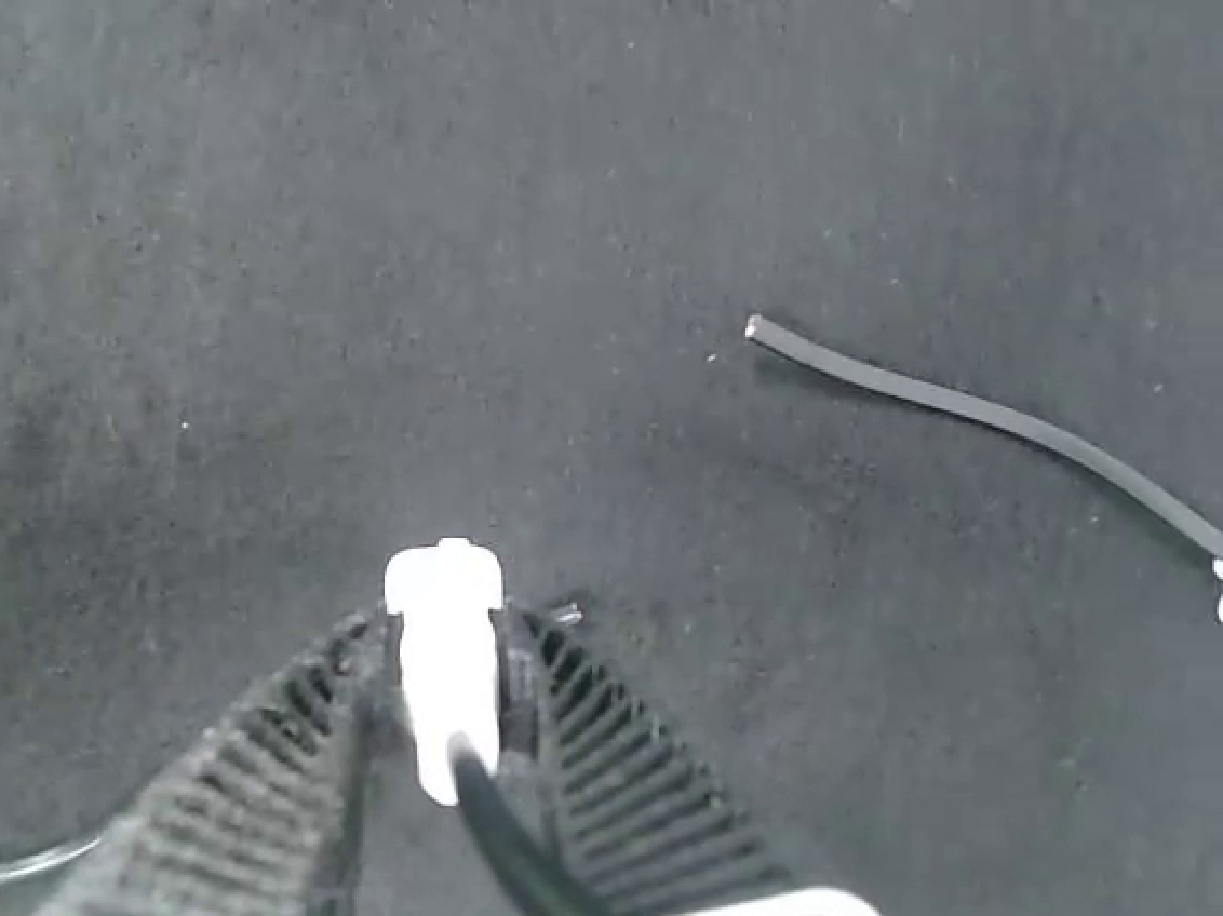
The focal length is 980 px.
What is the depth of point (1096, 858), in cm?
22.5
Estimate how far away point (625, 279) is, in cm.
20.3
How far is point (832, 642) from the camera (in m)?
0.21
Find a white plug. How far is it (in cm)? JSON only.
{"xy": [441, 588], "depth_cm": 12.7}
